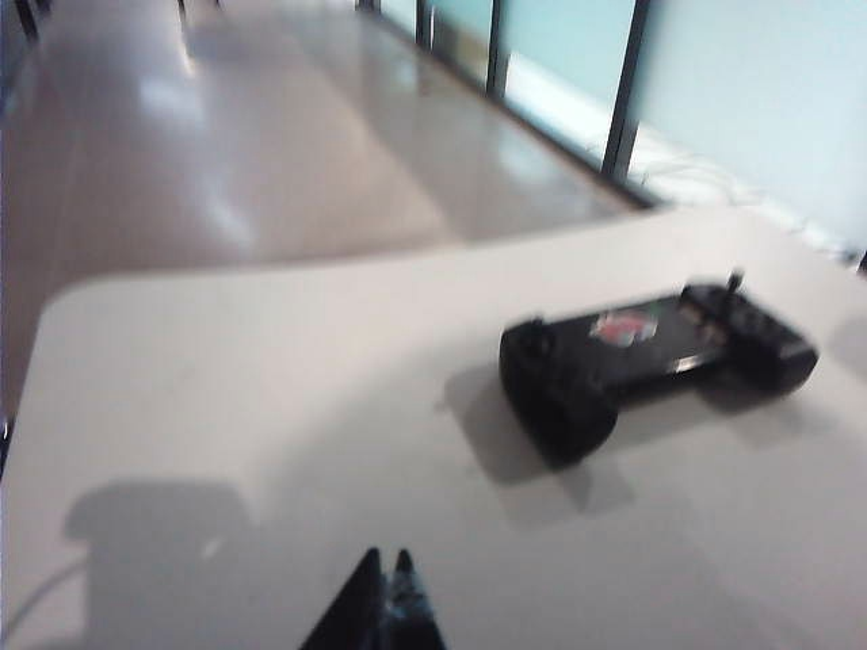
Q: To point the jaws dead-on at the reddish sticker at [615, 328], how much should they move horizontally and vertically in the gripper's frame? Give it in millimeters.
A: right: 135, down: 147
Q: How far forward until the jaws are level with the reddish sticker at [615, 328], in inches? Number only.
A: 13.5
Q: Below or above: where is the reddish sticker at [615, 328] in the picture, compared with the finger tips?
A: above
